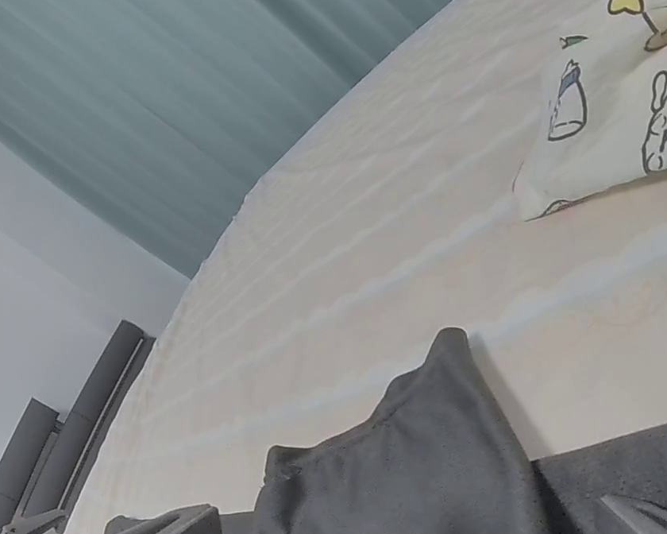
### the depth at the point at (44, 432)? Tell me briefly.
Maybe 1864 millimetres.

### Figure out the depth difference between the point at (129, 153) and the closer point at (370, 389)
Tell me briefly.
Something like 1785 millimetres.

### What depth would a depth sensor at the camera report for the point at (204, 227)? Tell me briefly.
About 2283 millimetres from the camera.

### Estimate the camera's range to the point at (514, 71). Tell me briefly.
Close to 308 millimetres.

### how about the point at (527, 296), is it farther than 330 millimetres from the camera
No.

### How far away does the point at (268, 358) sit from the point where this was shot? Answer in a sentence.
The camera is 350 millimetres from the point at (268, 358).

